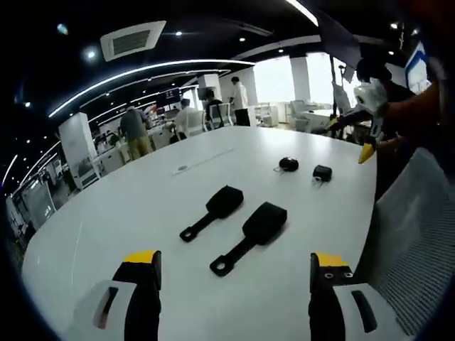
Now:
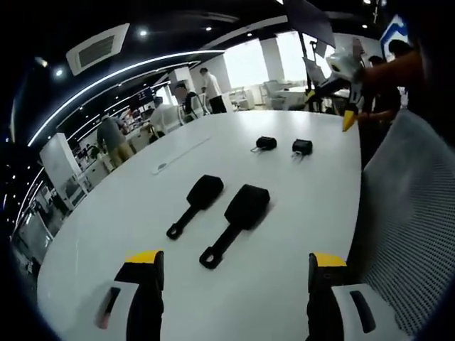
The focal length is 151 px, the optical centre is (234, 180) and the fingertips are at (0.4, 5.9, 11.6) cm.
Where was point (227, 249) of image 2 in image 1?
[239, 259]
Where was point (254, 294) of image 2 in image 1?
[258, 304]
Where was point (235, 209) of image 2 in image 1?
[253, 224]
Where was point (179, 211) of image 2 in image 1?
[196, 216]
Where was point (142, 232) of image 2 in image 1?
[155, 229]
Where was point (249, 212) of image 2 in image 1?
[266, 229]
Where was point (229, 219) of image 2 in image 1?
[245, 232]
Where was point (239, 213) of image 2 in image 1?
[256, 228]
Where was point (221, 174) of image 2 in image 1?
[242, 187]
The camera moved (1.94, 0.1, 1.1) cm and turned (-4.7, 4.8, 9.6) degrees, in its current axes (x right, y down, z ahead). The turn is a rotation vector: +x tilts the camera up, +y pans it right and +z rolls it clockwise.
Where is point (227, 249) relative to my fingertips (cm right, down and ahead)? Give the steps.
In image 1: (239, 259)
Lens distortion: too large to triangulate
Depth by eye: about 20.8 cm
Right of the camera: about -1.0 cm
Down from the camera: about 10.2 cm
Offset = (right, down, depth) - fingertips = (-1.0, 10.2, 20.8) - (0.4, 5.9, 11.6) = (-1.4, 4.3, 9.2) cm
Is that point where the fingertips would close? no
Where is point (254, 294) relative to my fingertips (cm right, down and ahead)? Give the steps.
In image 1: (258, 304)
Lens distortion: too large to triangulate
Depth by eye: about 14.5 cm
Right of the camera: about 2.5 cm
Down from the camera: about 13.9 cm
Offset = (right, down, depth) - fingertips = (2.5, 13.9, 14.5) - (0.4, 5.9, 11.6) = (2.1, 8.0, 2.9) cm
Is that point where the fingertips would close? no
